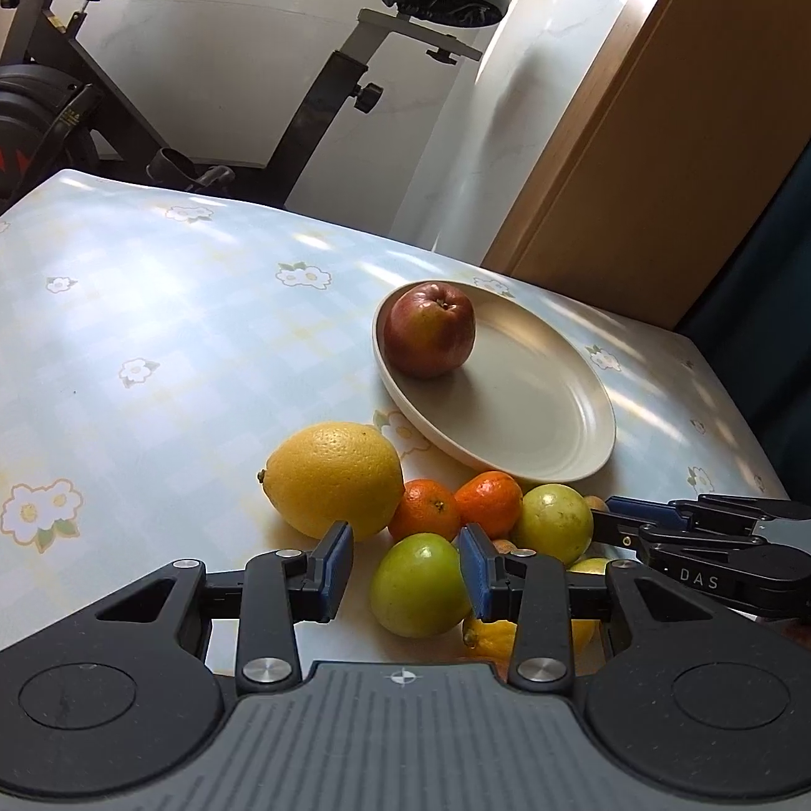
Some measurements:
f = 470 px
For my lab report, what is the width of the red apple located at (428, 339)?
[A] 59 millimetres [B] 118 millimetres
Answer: [A] 59 millimetres
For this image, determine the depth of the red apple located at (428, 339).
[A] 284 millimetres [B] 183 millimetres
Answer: [A] 284 millimetres
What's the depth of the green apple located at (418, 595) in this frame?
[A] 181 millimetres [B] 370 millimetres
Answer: [A] 181 millimetres
